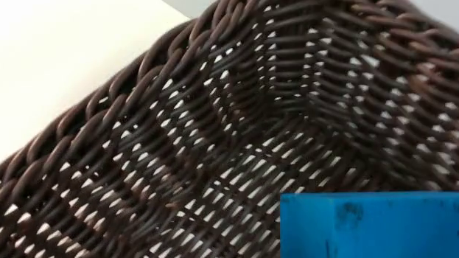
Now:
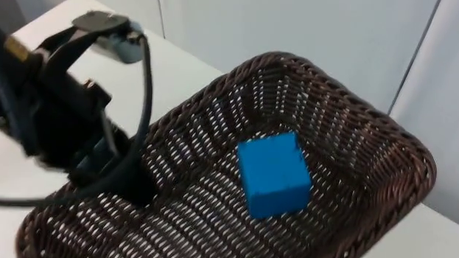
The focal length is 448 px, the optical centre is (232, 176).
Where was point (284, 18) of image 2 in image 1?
out of view
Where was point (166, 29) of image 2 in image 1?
out of view
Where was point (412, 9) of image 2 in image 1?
out of view
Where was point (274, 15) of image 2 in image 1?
out of view
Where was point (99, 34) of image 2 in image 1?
moved
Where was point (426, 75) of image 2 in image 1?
out of view
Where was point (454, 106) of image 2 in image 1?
out of view
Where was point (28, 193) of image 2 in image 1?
out of view
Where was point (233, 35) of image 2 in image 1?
out of view
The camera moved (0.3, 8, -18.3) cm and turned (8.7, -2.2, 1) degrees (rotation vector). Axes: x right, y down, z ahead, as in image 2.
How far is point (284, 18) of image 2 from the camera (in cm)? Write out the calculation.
In image 1: out of view, so can't triangulate
Depth by eye ≈ 57.4 cm
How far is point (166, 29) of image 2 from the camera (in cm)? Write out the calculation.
In image 1: out of view, so can't triangulate
Depth by eye ≈ 75.6 cm
